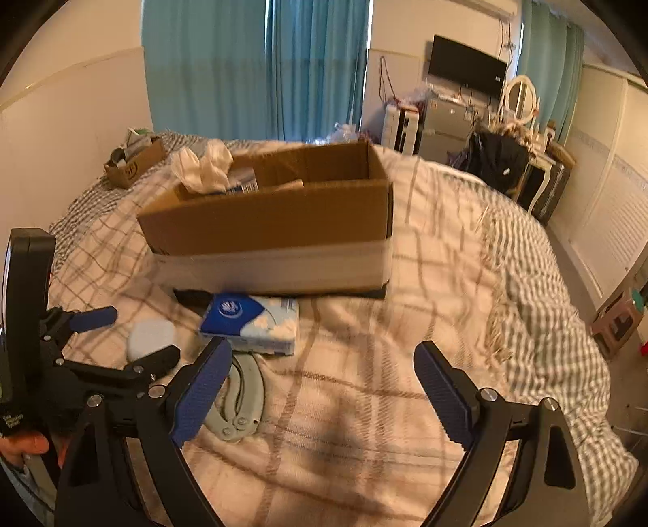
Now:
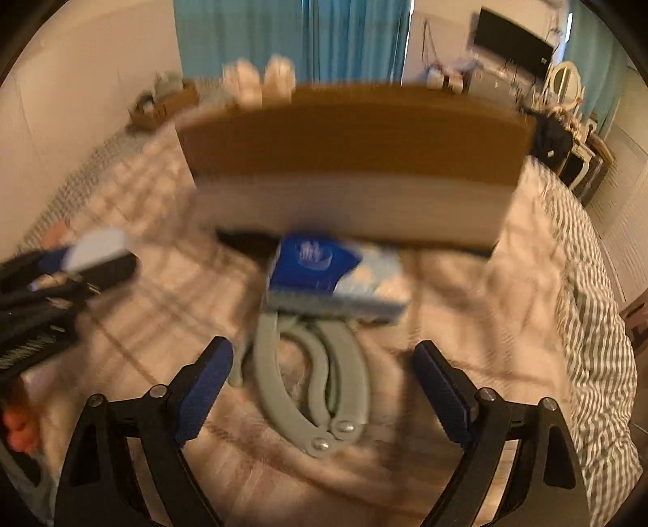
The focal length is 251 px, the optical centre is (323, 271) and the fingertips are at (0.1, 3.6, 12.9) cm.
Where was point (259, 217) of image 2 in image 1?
[199, 283]
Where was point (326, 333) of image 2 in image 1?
[239, 363]
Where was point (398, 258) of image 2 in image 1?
[294, 306]
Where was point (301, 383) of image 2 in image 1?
[223, 396]
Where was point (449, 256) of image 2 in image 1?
[338, 300]
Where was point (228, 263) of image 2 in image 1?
[182, 316]
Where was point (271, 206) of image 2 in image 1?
[206, 274]
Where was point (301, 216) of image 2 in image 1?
[227, 280]
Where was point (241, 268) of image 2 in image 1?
[190, 319]
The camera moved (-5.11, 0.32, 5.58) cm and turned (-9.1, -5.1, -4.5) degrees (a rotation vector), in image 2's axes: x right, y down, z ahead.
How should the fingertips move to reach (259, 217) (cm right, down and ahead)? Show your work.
In image 1: (199, 283)
Lens distortion: too large to triangulate
Depth by eye ≈ 15.8 cm
Right of the camera ≈ -4.2 cm
Down from the camera ≈ -3.5 cm
Offset = (right, down, depth) − fingertips = (-4.2, -3.5, 15.8) − (0.1, 3.6, 12.9) = (-4.3, -7.1, 2.9) cm
Between the fingers? no
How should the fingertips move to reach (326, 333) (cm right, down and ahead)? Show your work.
In image 1: (239, 363)
Lens distortion: too large to triangulate
Depth by eye ≈ 12.5 cm
Right of the camera = (x − centre x) × depth ÷ focal length = (326 − 323) × 12.5 ÷ 251 = 0.1 cm
Down from the camera = (y − centre y) × depth ÷ focal length = (333 − 271) × 12.5 ÷ 251 = 3.1 cm
Offset = (right, down, depth) − fingertips = (0.1, 3.1, 12.5) − (0.1, 3.6, 12.9) = (0.0, -0.5, -0.4) cm
Between the fingers? yes
